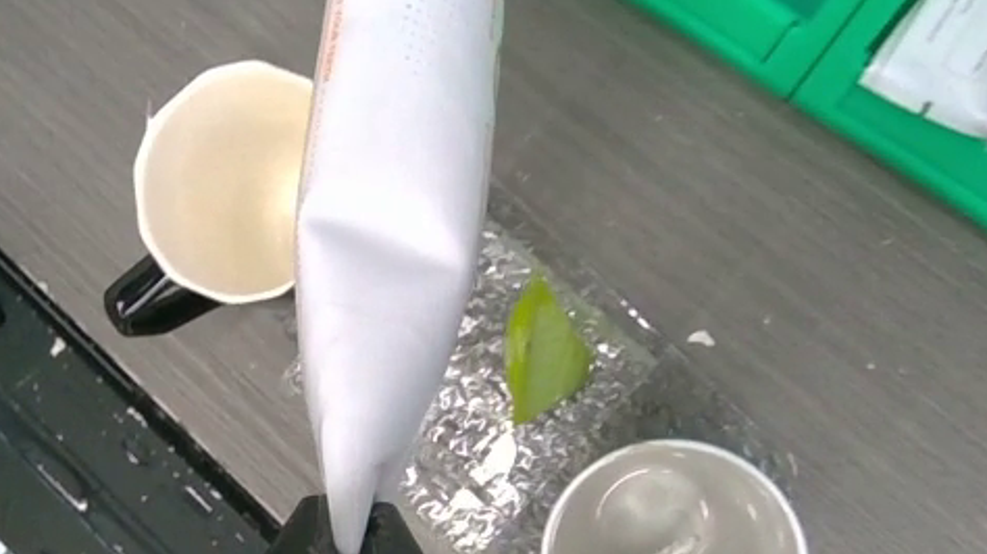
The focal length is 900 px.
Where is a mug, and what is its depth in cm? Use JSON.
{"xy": [221, 146], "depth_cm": 32.1}
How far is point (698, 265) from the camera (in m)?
0.39
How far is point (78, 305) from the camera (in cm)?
46.0
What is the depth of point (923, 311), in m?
0.37
